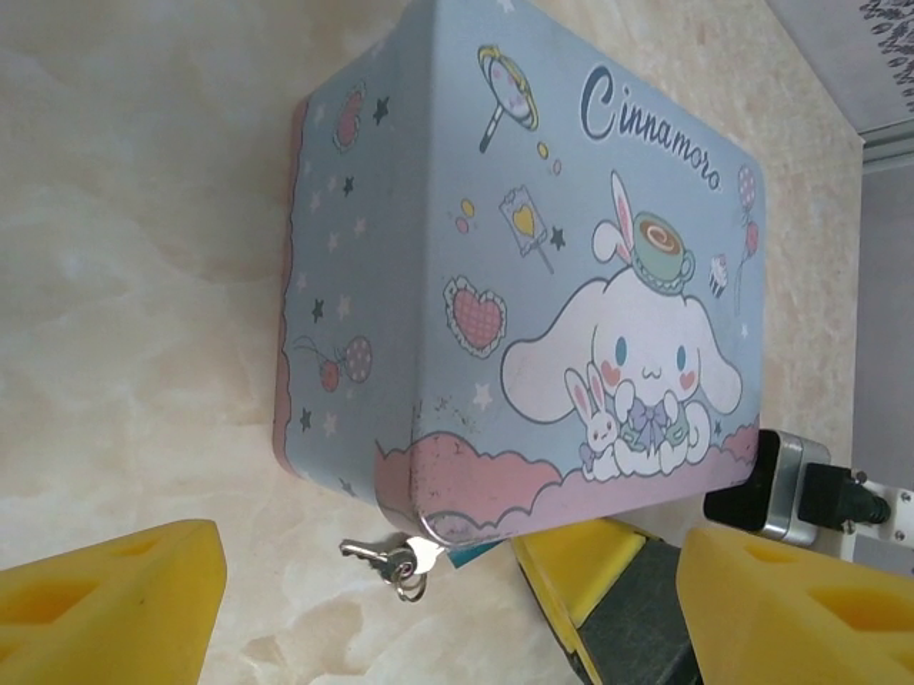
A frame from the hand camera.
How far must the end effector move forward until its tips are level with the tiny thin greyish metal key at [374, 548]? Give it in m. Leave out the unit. 0.074
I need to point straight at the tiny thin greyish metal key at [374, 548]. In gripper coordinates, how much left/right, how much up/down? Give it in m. 0.027 to the left, 0.076 down
